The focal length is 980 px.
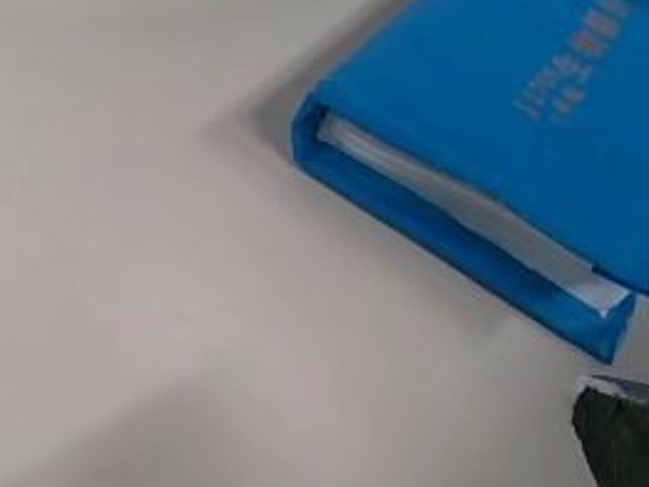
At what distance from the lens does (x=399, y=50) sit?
24.5 cm

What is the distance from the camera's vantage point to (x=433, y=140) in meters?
0.222

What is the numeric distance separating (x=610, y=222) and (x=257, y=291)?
85 millimetres

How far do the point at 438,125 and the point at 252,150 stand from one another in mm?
42

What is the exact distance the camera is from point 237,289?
0.606ft

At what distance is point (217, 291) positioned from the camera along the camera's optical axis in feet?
0.596

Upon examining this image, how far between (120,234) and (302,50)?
0.309 ft

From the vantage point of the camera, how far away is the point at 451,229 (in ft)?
0.729

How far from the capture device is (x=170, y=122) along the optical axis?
0.213 metres

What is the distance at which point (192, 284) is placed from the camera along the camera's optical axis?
0.181 metres

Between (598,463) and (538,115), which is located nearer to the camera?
(598,463)

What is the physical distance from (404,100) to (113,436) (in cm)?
11.4

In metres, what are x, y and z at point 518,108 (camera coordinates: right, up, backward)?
(0.045, 0.032, -0.247)

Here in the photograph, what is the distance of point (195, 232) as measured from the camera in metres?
0.192

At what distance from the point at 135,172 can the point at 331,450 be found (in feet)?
0.235

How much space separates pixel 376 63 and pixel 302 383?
0.093 metres

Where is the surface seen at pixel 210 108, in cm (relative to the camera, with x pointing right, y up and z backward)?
(-2.6, 3.1, -22.3)

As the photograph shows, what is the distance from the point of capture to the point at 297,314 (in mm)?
187

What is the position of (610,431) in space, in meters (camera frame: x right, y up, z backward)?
(0.029, -0.019, -0.104)
